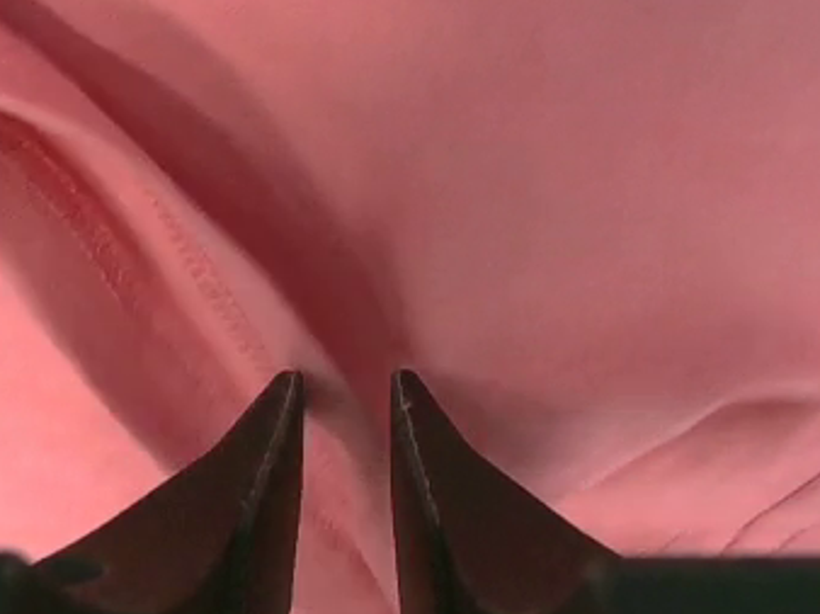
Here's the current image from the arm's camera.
<question>How far are the tips of the gripper jaws from the fabric at (619, 52)?</question>
<answer>About 2.5 inches</answer>
